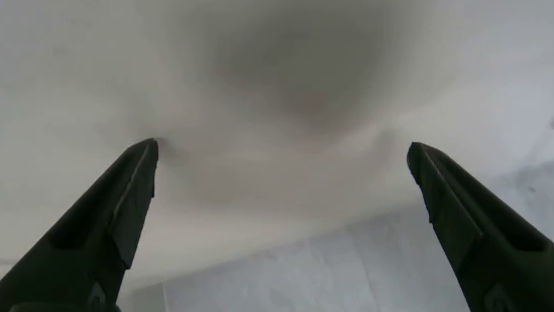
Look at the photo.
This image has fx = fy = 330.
Input: Measure the spot at pixel <361, 304> to the spot at pixel <430, 280>, straight line.
A. 13 cm B. 7 cm
Output: A
Input: Which one is closer to the lens, the spot at pixel <283, 282> or the spot at pixel <430, 280>, in this image?
A. the spot at pixel <283, 282> B. the spot at pixel <430, 280>
Output: B
Input: how far apart the spot at pixel <299, 294> and the spot at pixel <283, 282>
A. 4 cm B. 3 cm
Output: A
Input: Let me know the depth of the spot at pixel <280, 309>.
A. 70 cm B. 33 cm
Output: A
Input: Guess how far the spot at pixel <304, 278> is from the lens.
A. 146 cm B. 68 cm
Output: B
Input: Estimate the distance between the camera and the spot at pixel <361, 304>.
A. 30 cm B. 62 cm
Output: B
Input: Quick sanity check: the spot at pixel <352, 256> more than 26 cm out from the camera?
A. No B. Yes
Output: B
Input: Find the depth of the spot at pixel <299, 294>.
A. 147 cm B. 677 cm C. 68 cm D. 315 cm
Output: C
